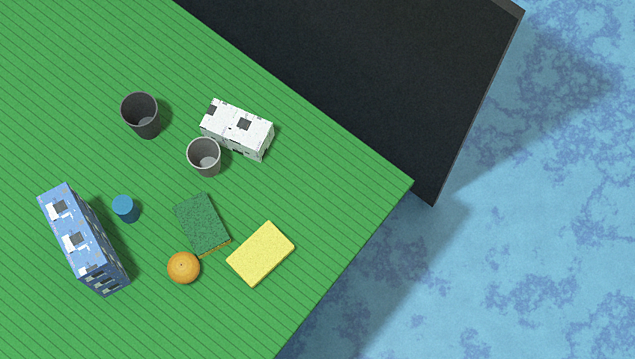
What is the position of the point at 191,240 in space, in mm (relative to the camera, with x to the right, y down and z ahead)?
(-242, 117, 1802)

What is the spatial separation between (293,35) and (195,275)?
754 mm

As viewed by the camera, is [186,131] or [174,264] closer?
[174,264]

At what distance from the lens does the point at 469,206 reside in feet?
8.792

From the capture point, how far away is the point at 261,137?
181.5 centimetres

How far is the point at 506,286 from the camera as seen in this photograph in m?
2.616

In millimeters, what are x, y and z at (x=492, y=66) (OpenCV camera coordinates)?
(317, -205, 1703)

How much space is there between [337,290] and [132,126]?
1.007 m

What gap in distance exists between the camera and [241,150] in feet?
6.088

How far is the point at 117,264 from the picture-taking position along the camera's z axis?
1.739 meters

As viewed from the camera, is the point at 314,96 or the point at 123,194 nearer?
the point at 123,194

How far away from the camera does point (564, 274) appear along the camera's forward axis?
8.612ft

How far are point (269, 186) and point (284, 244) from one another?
0.427ft

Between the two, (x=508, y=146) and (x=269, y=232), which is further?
(x=508, y=146)

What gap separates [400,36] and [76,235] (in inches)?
28.95

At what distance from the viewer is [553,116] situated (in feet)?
9.036

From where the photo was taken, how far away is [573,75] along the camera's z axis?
2.789 m
